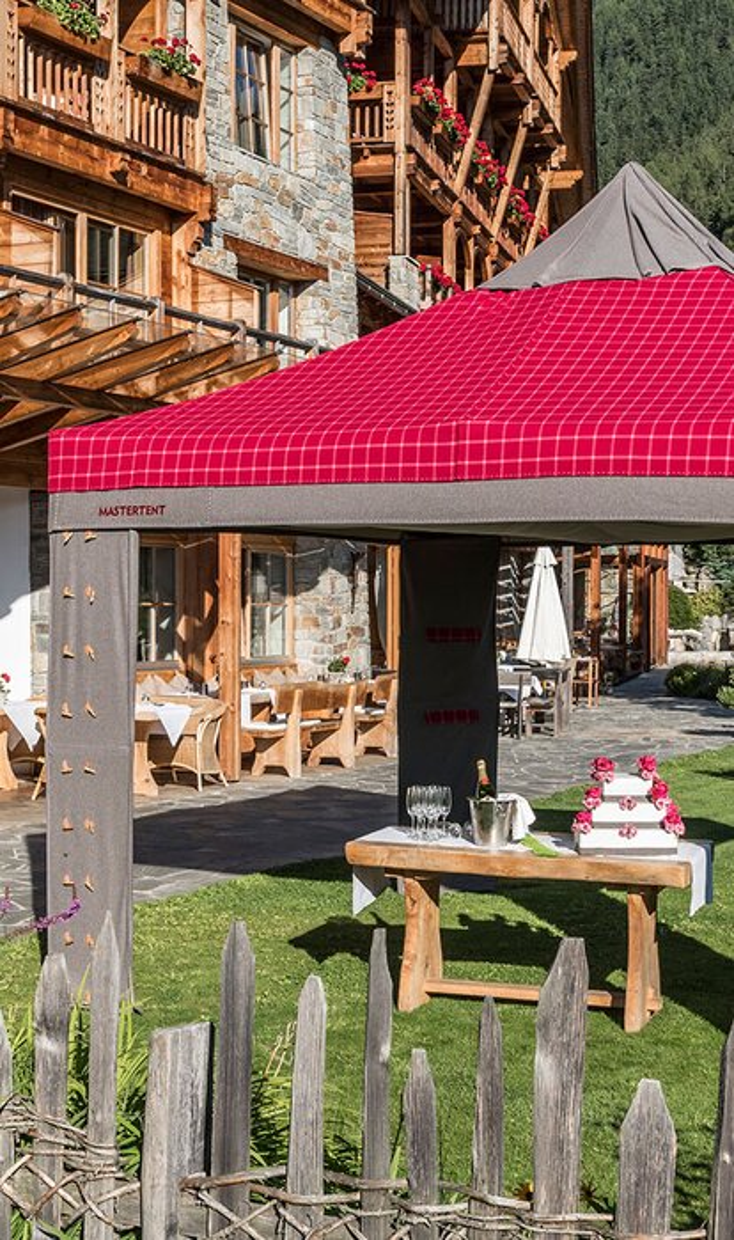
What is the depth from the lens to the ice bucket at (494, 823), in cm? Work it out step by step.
Edges: (490, 797), (490, 850)
True size across the line of sight ≈ 21.9 cm
Size in the image = 850 - 797 = 53 px
Focal length ≈ 1770 px
Depth = focal length × true size / size in the image = 1770 × 21.9 / 53 = 731.4 cm
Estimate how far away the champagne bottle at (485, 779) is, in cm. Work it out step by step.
Edges: (483, 758), (482, 799)
True size across the line of sight ≈ 17.4 cm
Size in the image = √((483 - 482)² + (799 - 758)²) = 41 px
Depth = focal length × true size / size in the image = 1770 × 17.4 / 41 = 751.2 cm
